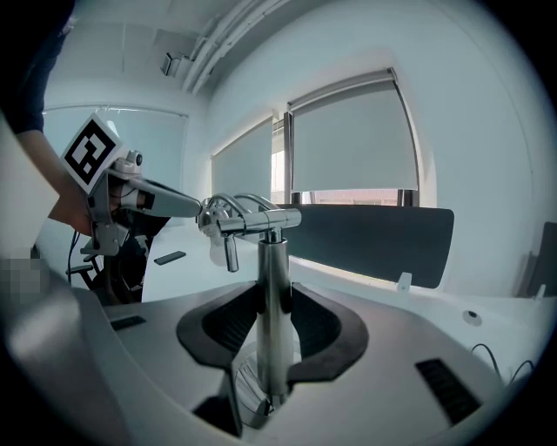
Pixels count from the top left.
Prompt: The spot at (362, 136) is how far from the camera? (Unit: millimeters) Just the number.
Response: 550

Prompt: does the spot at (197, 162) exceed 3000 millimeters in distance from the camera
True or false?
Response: false

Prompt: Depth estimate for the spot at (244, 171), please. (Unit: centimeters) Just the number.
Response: 114.9

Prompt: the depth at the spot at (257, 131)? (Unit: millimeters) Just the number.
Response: 1012

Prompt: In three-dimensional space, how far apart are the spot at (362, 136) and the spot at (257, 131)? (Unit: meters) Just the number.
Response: 0.842

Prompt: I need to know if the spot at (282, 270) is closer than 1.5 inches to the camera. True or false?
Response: false

